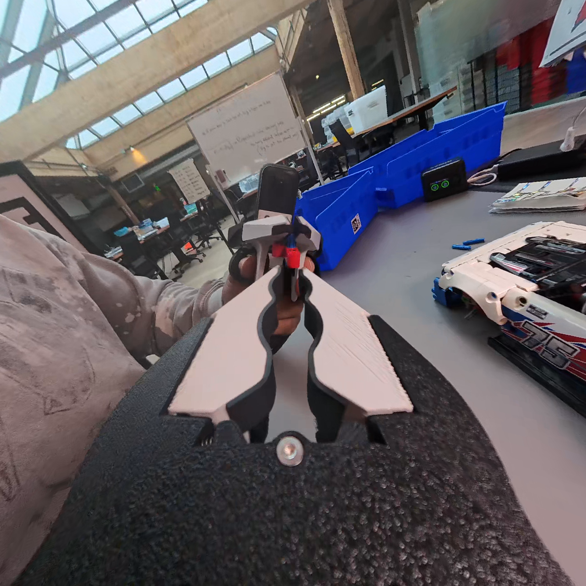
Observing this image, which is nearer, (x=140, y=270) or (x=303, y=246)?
(x=303, y=246)

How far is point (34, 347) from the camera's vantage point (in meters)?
0.204

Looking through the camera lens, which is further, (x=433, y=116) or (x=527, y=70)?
(x=433, y=116)

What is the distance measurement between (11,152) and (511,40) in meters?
7.832

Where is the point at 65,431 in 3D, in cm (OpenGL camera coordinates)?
(-18.1, -11.0, -19.6)

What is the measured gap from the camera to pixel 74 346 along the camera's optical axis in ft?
0.774

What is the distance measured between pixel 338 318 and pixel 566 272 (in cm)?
19.1

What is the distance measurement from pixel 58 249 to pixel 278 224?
31.2cm

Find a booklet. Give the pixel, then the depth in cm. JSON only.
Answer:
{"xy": [539, 198], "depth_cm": 32.0}

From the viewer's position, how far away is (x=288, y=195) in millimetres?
278

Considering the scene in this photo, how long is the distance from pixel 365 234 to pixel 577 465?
0.445 metres

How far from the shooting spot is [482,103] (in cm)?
422.5

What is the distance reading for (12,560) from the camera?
146mm

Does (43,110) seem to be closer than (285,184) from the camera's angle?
No

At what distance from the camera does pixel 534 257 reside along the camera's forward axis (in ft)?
0.648

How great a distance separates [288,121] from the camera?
2205 millimetres

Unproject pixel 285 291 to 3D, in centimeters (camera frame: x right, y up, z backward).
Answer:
(-0.7, 0.1, -21.1)

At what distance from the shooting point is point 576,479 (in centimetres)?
12.8
